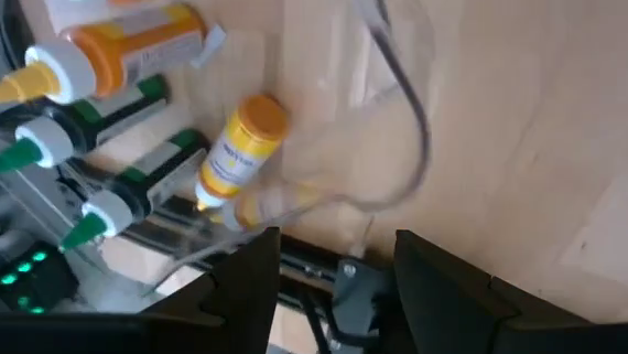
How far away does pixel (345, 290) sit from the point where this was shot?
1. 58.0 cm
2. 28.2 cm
2
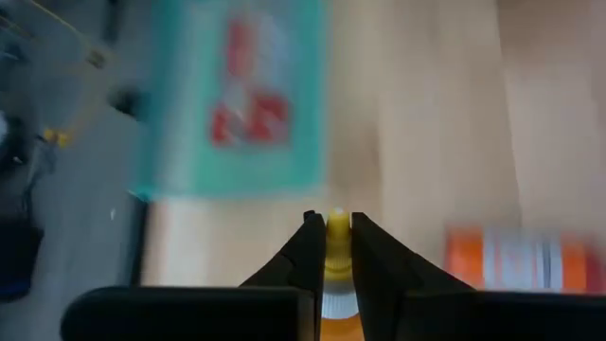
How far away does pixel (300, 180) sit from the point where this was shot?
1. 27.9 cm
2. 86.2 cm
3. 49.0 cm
1
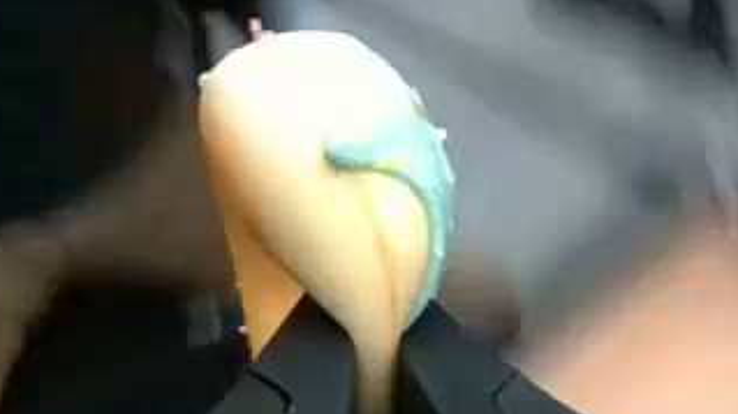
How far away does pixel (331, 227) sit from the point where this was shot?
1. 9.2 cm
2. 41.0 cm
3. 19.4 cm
1
